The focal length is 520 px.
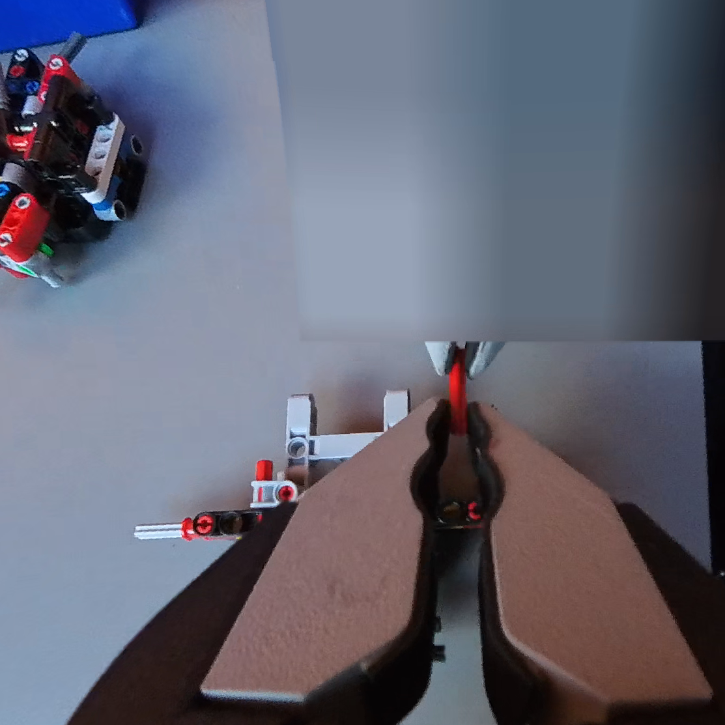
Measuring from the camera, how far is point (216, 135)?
26.5cm

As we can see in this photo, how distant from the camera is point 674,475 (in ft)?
0.538

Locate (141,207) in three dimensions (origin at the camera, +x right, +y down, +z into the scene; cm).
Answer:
(-8.6, -5.9, 25.3)

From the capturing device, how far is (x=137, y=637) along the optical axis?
0.073 m

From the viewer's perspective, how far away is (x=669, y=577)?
68 mm

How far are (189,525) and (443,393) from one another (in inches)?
3.76

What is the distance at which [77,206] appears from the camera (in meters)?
0.238

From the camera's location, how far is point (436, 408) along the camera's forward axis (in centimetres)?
12.3

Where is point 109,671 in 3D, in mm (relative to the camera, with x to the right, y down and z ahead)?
(-32, 40, 69)

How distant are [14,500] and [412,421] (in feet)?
0.520

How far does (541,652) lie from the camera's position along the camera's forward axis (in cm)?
6.0

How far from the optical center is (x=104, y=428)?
210 mm

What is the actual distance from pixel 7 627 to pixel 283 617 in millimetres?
158

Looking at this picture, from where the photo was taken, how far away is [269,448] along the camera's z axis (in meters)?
0.195

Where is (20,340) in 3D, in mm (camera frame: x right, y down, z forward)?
(-125, -4, 232)
